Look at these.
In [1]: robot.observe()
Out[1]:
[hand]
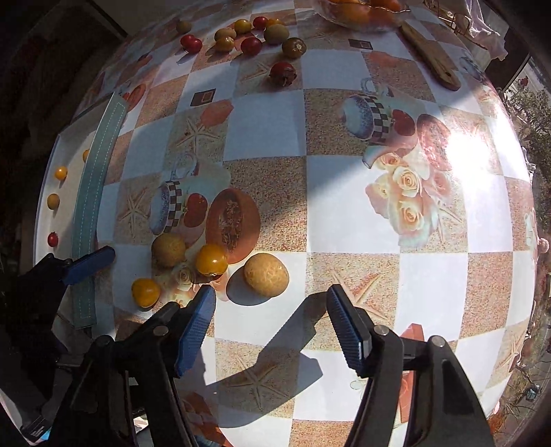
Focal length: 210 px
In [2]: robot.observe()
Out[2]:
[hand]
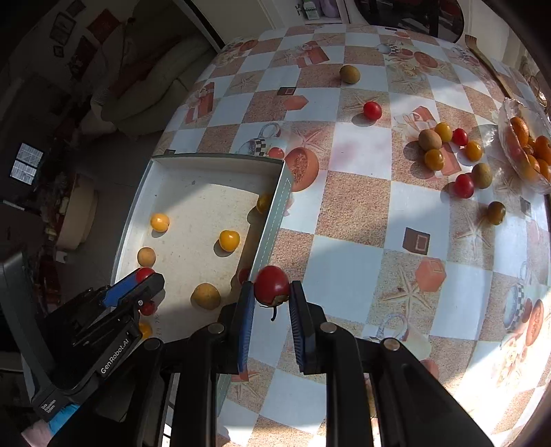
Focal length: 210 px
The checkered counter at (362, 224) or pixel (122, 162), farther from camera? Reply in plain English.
Pixel (122, 162), by depth.
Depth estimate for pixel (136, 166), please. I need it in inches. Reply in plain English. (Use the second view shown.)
It's roughly 53.1 in from the lens.
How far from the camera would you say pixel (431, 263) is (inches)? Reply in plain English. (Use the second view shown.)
Depth: 5.6 in.
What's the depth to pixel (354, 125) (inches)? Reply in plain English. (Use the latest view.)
Maybe 7.8 in.
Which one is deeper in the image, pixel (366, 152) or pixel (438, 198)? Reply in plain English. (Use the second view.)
Pixel (366, 152) is farther.
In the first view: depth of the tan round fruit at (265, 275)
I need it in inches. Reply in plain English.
4.5 in or so.
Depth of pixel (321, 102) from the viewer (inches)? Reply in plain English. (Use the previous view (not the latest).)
Its depth is about 5.5 in.
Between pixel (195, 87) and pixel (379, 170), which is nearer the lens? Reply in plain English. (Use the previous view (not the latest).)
Looks like pixel (379, 170).
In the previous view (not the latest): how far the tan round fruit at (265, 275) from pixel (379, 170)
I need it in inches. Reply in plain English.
Somewhere around 4.0 in.
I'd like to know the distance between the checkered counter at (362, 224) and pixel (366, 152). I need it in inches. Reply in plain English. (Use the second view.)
Straight line: 3.0 in.
